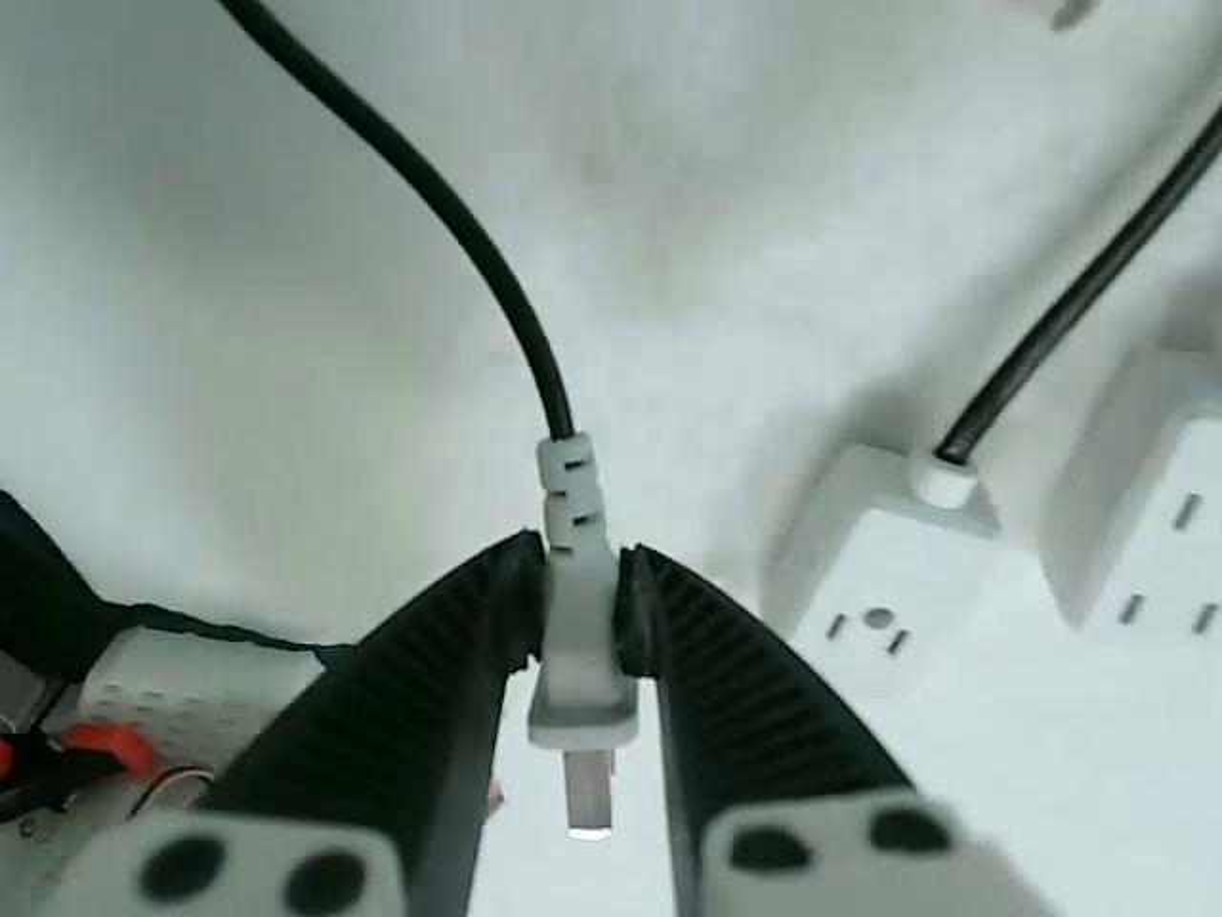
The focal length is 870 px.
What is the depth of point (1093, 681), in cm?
18.4
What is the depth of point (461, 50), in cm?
12.8
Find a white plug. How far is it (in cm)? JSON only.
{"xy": [881, 568], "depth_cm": 15.2}
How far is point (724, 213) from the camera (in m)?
0.137
